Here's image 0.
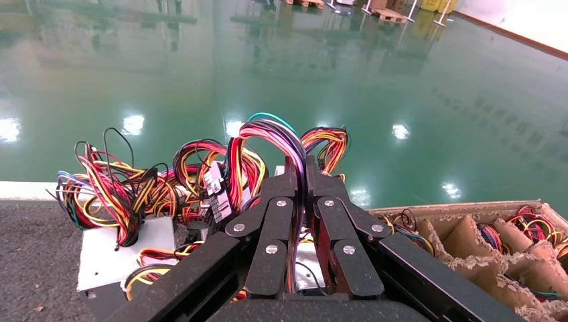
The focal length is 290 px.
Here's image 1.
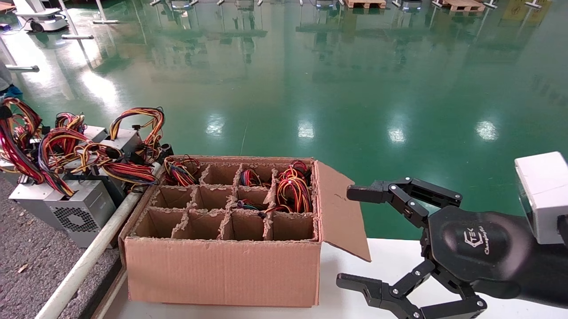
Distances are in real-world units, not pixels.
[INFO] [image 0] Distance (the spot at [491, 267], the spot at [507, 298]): 1.7 inches
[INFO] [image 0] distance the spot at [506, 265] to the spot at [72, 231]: 26.2 inches
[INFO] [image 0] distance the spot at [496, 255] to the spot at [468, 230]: 2.2 inches
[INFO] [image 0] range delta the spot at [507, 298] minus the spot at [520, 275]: -2.6 inches
